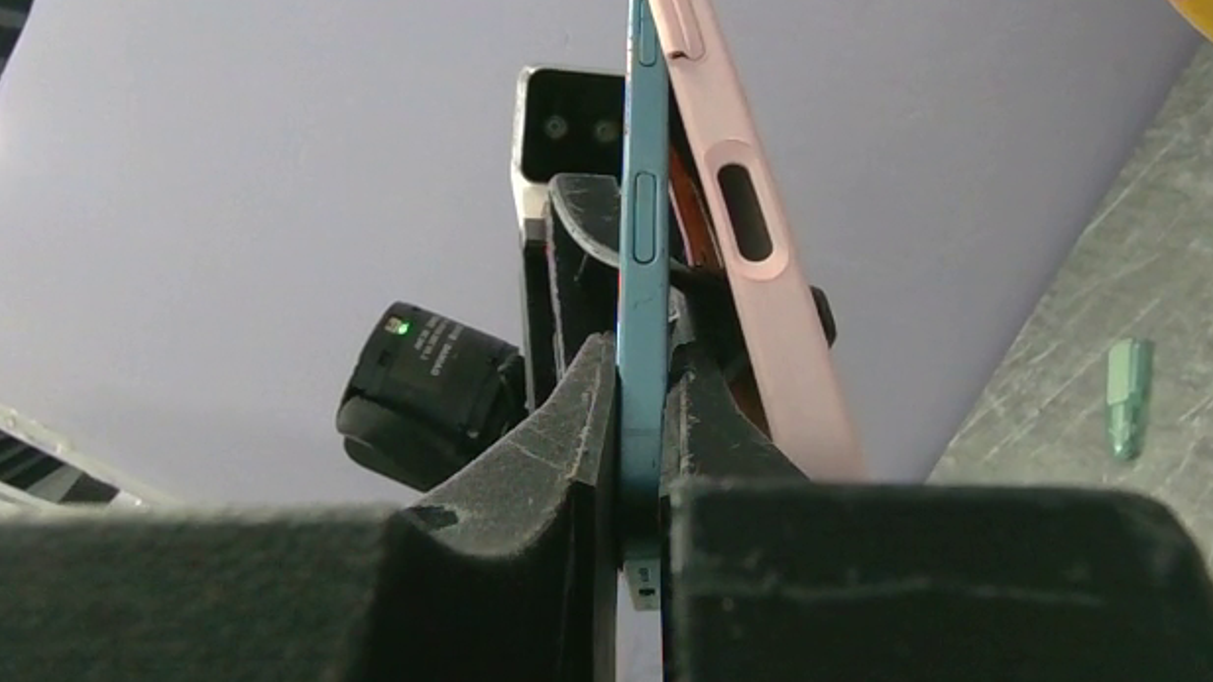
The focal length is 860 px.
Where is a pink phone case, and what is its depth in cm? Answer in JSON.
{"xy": [812, 429], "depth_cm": 12.2}
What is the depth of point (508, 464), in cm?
8.9
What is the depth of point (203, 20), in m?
0.70
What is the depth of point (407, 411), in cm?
31.7
